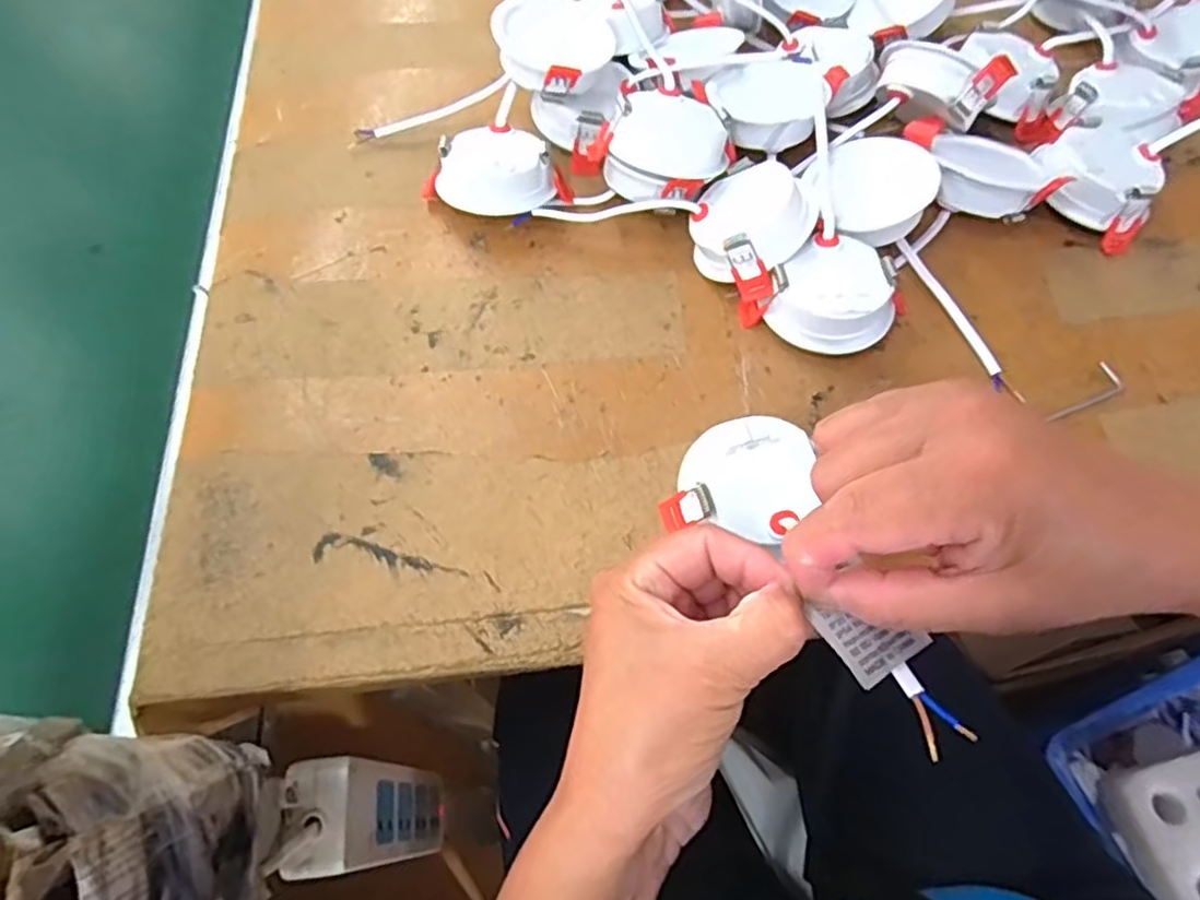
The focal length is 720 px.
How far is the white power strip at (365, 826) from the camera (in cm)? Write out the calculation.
Edge pixels: (283, 823), (445, 808)
True size: about 10.6 cm
Size in the image = sqrt((445 - 283)^2 + (823 - 808)^2) = 163 px
Distance = focal length * true size / size in the image = 720 * 10.6 / 163 = 46.8 cm
